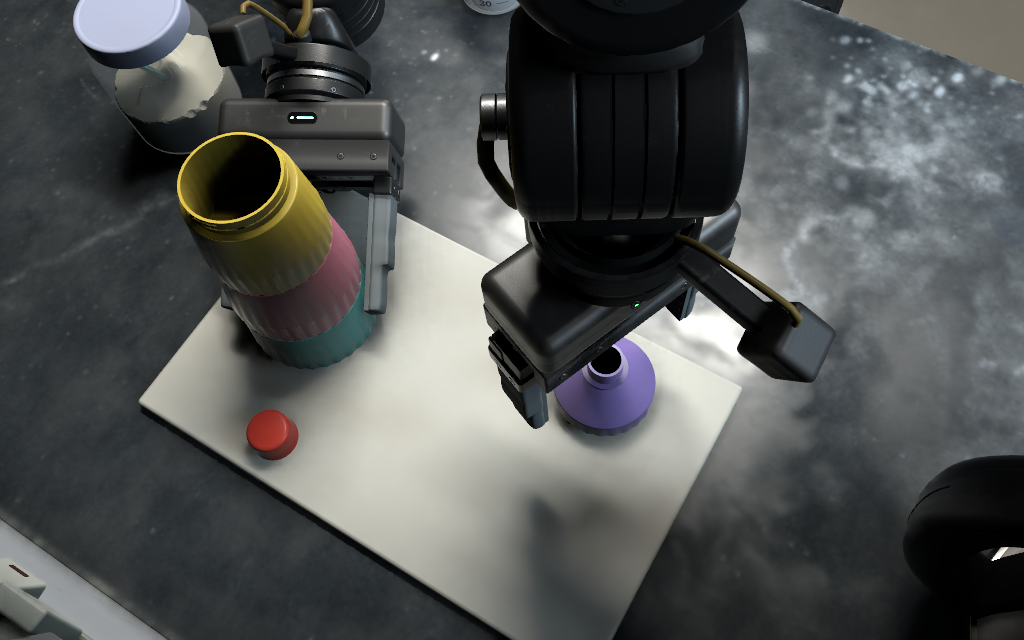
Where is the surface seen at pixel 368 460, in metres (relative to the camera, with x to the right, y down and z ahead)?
(-0.088, 0.086, 0.541)

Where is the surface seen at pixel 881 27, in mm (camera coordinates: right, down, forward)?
(719, -570, 1723)

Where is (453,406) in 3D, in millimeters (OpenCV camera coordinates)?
(-36, 54, 552)

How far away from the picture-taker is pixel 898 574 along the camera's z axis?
50.1cm

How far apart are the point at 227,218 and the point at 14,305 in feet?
0.75

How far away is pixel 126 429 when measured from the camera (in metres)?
0.57

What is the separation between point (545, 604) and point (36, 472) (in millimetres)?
332

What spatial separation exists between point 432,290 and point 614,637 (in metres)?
0.24

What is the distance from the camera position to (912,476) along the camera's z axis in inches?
20.60

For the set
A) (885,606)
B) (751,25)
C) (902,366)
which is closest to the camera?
(885,606)

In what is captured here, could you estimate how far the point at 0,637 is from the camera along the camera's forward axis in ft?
0.91

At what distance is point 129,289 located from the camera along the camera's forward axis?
0.61 m

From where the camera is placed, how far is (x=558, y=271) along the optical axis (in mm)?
344

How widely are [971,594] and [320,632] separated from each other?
0.35 m

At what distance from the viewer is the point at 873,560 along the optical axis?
1.657 feet

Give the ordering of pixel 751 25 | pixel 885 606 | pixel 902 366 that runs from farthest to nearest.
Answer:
pixel 751 25 > pixel 902 366 > pixel 885 606

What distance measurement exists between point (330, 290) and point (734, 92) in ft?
1.00

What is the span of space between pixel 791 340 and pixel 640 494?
0.720 ft

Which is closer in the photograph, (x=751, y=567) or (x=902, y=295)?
(x=751, y=567)

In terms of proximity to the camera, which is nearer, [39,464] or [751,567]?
[751,567]

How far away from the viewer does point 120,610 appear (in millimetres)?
511

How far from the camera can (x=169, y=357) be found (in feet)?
1.93

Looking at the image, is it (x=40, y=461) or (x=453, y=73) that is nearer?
(x=40, y=461)
